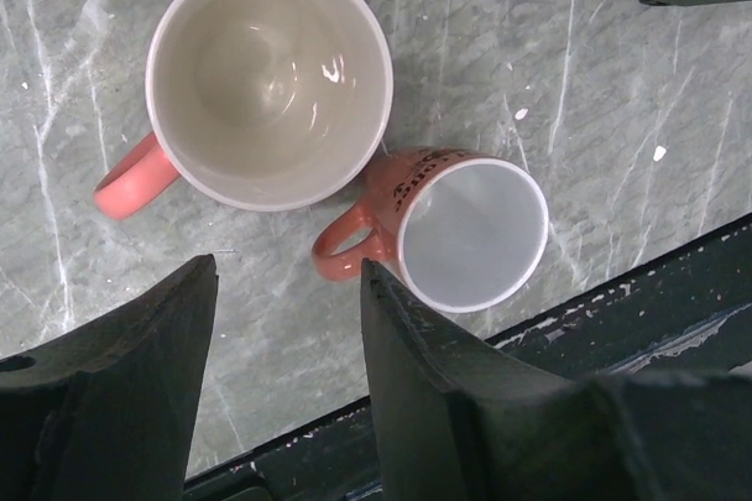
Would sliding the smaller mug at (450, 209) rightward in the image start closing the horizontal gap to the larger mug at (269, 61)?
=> No.
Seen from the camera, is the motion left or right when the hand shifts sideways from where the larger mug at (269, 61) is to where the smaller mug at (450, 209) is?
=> Right.
